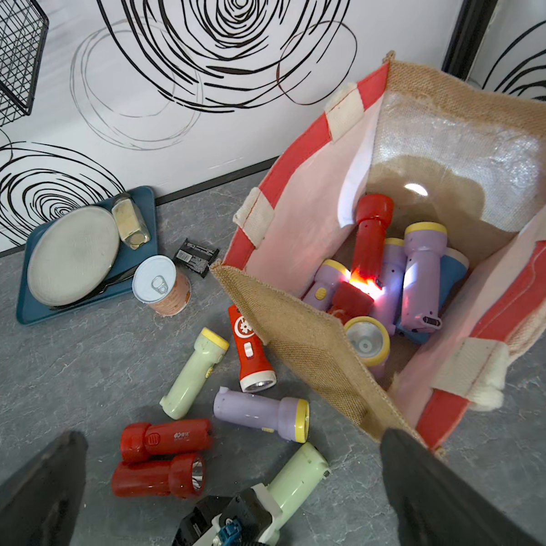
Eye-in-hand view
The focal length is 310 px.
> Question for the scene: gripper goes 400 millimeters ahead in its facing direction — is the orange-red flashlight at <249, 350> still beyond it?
No.
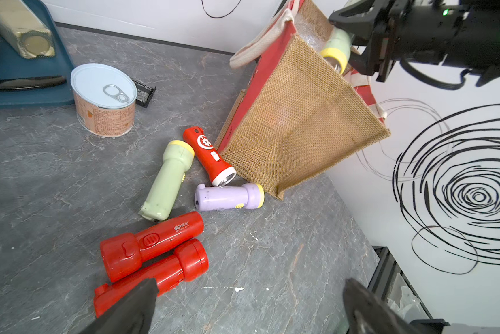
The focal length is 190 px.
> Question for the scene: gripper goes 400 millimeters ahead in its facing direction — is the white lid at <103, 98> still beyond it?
No.
